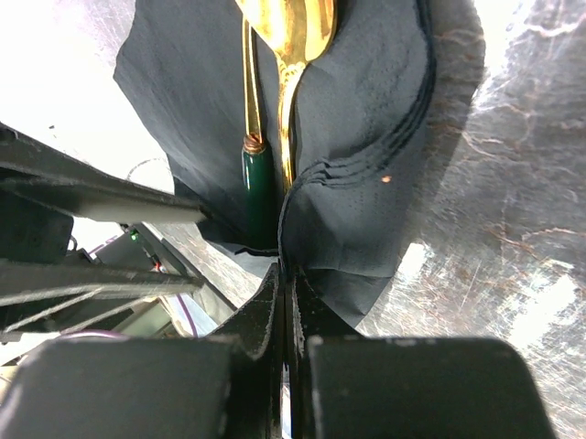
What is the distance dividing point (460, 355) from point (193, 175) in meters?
0.183

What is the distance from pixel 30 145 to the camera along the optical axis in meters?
0.133

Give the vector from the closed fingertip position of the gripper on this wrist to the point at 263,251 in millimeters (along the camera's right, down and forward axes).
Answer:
(-11, -6, 16)

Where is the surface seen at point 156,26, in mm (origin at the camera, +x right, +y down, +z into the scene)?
(-54, -78, 142)

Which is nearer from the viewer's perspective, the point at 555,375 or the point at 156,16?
the point at 555,375

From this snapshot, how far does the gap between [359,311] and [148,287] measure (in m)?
0.086

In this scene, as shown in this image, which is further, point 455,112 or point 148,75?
point 148,75

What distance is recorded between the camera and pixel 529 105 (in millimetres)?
66

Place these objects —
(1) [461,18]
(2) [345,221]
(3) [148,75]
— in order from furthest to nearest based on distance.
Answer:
1. (3) [148,75]
2. (2) [345,221]
3. (1) [461,18]

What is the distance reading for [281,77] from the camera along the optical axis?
10.2cm

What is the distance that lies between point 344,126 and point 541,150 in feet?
0.153

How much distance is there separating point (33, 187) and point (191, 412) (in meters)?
0.144

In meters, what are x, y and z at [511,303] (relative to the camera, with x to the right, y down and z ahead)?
(0.060, 0.023, 0.097)

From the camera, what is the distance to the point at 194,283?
0.154m

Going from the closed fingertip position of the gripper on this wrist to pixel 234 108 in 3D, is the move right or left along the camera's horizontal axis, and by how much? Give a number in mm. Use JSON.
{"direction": "left", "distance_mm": 19}

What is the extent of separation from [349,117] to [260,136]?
0.042 metres

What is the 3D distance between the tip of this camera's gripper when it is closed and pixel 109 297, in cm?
8.3

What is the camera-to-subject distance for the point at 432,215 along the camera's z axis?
99 millimetres

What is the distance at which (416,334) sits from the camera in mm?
141

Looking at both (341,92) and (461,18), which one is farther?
(341,92)

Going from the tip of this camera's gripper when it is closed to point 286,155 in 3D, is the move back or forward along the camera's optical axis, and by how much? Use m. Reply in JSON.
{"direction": "back", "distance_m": 0.027}

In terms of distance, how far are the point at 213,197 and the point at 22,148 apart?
0.085m

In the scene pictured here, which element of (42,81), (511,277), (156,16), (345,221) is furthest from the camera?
(42,81)

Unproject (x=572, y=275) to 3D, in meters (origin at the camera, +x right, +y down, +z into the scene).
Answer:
(0.063, 0.012, 0.079)

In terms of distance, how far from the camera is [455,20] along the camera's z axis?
66 millimetres

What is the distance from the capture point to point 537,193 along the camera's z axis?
7.4cm

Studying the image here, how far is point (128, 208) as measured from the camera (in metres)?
0.155
